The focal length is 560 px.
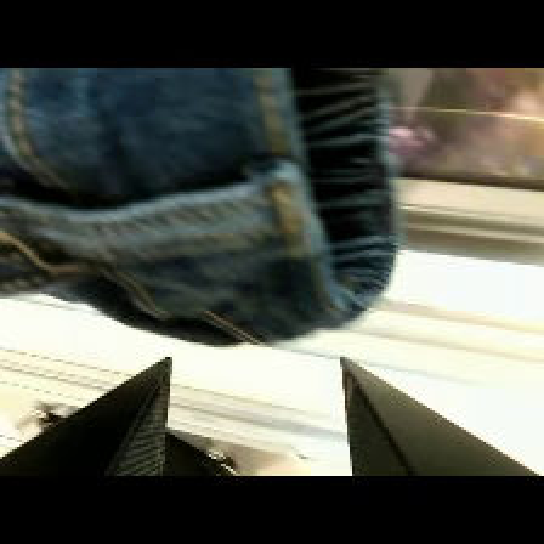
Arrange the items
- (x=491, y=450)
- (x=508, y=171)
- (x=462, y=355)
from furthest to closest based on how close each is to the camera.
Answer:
(x=462, y=355) → (x=508, y=171) → (x=491, y=450)

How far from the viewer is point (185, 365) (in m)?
0.282

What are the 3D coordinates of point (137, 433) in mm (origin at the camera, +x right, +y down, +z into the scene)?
(-23, 31, 132)

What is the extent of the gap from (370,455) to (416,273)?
0.085m

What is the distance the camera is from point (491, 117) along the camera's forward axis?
15.0 centimetres

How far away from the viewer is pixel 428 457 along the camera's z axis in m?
0.104

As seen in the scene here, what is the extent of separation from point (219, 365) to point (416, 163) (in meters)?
0.145

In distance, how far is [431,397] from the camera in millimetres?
248

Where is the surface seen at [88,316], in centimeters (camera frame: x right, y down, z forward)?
(-7.2, 0.7, 27.1)

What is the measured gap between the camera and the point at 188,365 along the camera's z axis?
282 millimetres

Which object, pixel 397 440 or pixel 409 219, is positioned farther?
pixel 409 219

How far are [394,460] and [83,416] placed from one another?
0.224 ft

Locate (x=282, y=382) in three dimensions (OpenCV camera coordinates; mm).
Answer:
(23, 39, 270)

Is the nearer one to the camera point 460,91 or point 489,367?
point 460,91

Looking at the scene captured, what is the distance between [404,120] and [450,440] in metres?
0.091

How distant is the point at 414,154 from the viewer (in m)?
0.163

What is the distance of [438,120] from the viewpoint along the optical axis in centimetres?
15.4

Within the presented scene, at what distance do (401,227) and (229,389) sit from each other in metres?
0.138

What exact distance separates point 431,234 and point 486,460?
9.8 cm

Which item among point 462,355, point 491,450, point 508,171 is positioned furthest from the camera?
point 462,355

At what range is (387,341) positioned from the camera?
229 mm

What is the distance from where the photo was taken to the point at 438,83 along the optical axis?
147 mm

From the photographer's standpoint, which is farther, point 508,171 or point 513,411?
point 513,411
